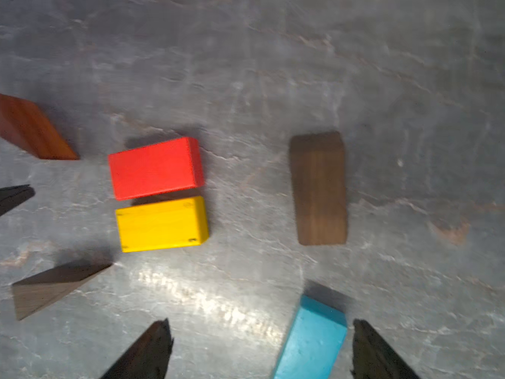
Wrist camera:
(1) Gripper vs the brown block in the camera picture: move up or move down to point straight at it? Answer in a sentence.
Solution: Shift up.
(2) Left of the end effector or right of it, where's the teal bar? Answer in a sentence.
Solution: I'm going with right.
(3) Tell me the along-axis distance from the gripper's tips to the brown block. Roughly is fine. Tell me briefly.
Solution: 7 cm forward.
